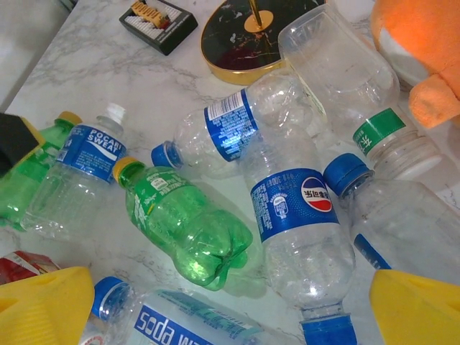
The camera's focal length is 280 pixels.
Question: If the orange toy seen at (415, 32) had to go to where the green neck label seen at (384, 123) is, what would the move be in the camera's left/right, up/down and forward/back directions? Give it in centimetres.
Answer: left: 1.8, then down: 6.3, then forward: 0.7

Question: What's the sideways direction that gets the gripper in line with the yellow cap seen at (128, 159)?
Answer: left

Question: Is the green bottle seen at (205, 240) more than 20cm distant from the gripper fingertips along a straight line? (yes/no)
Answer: No

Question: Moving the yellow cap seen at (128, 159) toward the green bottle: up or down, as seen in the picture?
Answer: down

